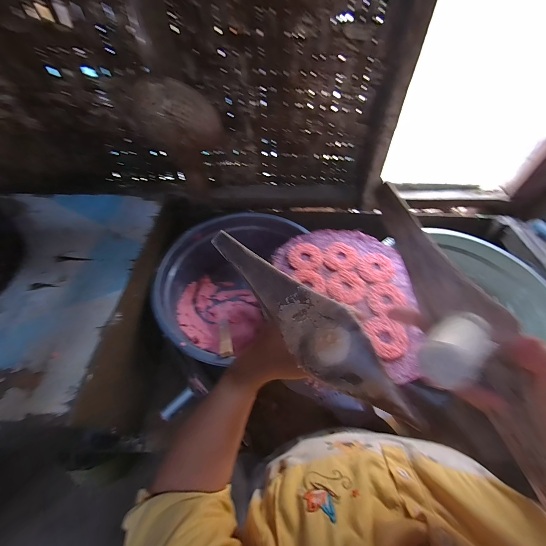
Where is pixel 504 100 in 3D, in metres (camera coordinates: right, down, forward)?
(0.829, -0.620, 0.892)

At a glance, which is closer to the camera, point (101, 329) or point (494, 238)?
point (101, 329)

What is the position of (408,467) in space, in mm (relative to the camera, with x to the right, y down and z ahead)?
(147, 211, 274)

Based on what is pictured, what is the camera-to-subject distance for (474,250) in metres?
0.654

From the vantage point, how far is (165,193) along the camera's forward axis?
69.0 centimetres

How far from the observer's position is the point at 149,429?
545 millimetres

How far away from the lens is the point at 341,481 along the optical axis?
25.2 centimetres

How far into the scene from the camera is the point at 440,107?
1.121 metres

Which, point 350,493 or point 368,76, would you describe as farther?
point 368,76

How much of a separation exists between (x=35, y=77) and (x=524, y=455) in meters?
1.063

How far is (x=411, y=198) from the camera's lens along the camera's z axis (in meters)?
0.893

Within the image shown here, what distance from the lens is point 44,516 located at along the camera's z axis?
3.214 feet

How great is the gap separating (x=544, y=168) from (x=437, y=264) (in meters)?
0.830

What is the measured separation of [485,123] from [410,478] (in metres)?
1.319

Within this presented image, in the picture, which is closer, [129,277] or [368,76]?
[129,277]

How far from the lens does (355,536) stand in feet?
0.660

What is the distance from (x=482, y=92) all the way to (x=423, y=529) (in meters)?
1.359

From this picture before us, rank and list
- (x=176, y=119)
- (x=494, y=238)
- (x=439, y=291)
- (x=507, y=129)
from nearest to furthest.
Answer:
(x=439, y=291) < (x=176, y=119) < (x=494, y=238) < (x=507, y=129)

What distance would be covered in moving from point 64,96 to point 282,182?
2.024 feet

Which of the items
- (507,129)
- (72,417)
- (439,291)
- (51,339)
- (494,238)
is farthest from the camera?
(507,129)

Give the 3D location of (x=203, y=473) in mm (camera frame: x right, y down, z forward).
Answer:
(-73, 210, 264)

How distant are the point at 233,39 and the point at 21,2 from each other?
0.420m

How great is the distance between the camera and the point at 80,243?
55.5 centimetres
